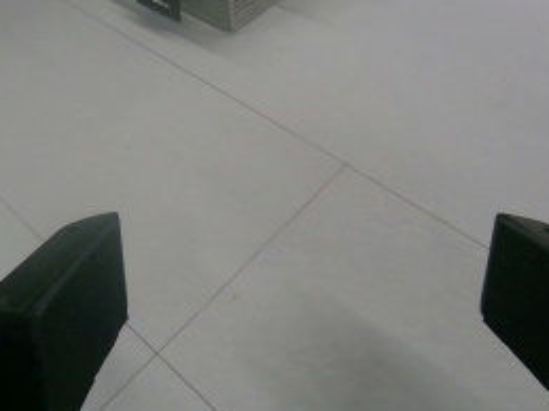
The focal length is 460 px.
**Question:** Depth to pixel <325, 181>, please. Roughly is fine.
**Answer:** I'd say 17 cm.

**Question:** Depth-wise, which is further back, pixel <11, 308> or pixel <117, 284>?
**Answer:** Pixel <117, 284>, I'd say.

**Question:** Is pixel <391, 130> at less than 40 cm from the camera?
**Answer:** Yes

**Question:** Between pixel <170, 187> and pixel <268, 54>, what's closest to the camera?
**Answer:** Pixel <170, 187>.

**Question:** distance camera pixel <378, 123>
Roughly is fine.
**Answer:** It's 19 cm away.

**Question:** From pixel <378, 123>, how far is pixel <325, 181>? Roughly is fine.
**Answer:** Best guess: 4 cm.

